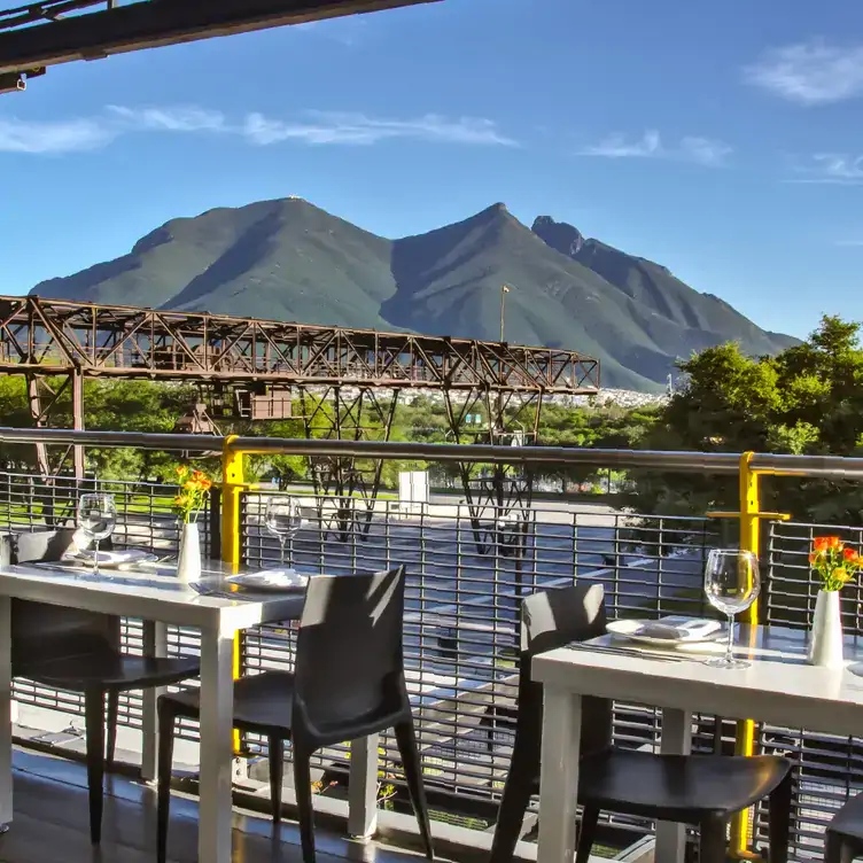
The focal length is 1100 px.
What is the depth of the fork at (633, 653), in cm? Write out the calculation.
Edges: (573, 643), (701, 659)
Physical size ≈ 26.3 cm
Size in pixels = √((701 - 573)² + (659 - 643)²) = 129 px
Distance from the camera = focal length · physical size / size in pixels = 1100 · 26.3 / 129 = 224.3 cm
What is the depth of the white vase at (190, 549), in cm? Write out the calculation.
Edges: (189, 522), (189, 583)
Physical size ≈ 19.2 cm
Size in pixels = 583 - 522 = 61 px
Distance from the camera = focal length · physical size / size in pixels = 1100 · 19.2 / 61 = 346.2 cm
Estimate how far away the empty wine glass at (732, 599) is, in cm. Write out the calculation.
Edges: (731, 549), (731, 669)
Physical size ≈ 24.5 cm
Size in pixels = 669 - 549 = 120 px
Distance from the camera = focal length · physical size / size in pixels = 1100 · 24.5 / 120 = 224.6 cm
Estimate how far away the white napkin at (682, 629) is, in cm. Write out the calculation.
Edges: (635, 630), (720, 630)
Physical size ≈ 18.4 cm
Size in pixels = 720 - 635 = 85 px
Distance from the camera = focal length · physical size / size in pixels = 1100 · 18.4 / 85 = 238.1 cm
